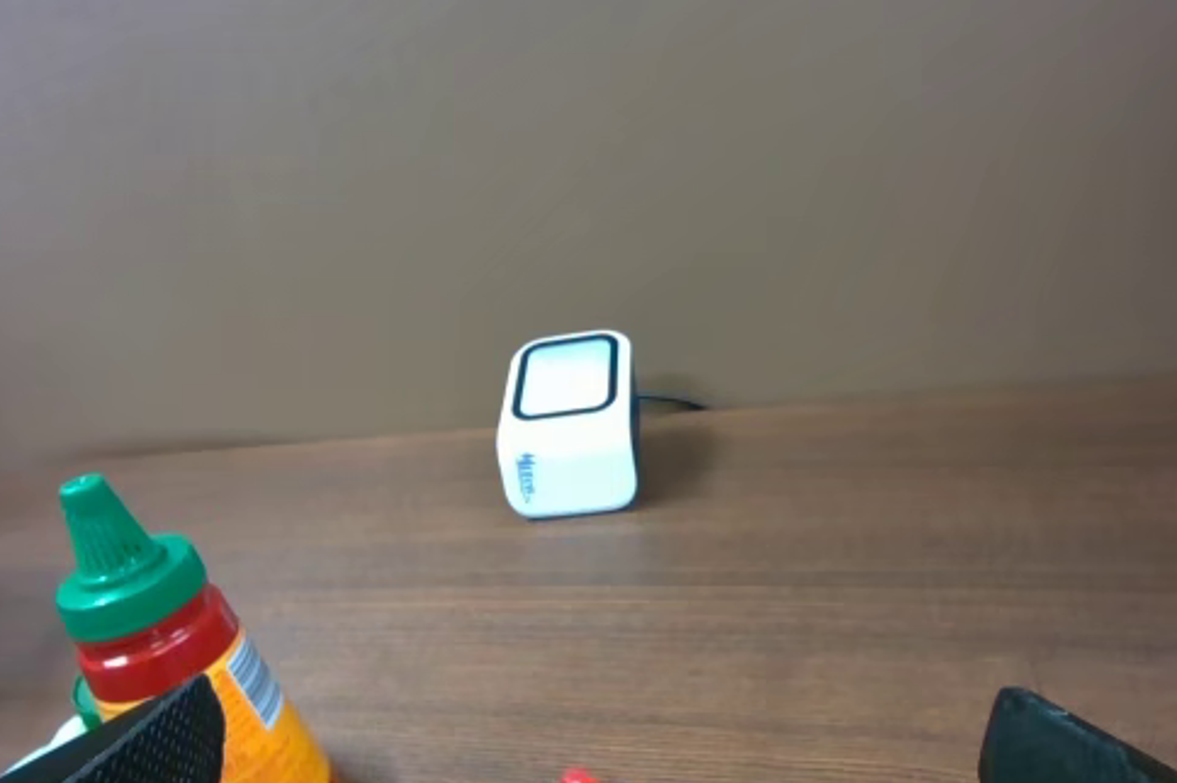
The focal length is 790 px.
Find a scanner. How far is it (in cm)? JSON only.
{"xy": [567, 424], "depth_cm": 50.9}
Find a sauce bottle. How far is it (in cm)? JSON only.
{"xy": [273, 774], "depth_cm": 25.6}
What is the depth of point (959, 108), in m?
0.503
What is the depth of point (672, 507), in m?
0.511
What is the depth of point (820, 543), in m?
0.443
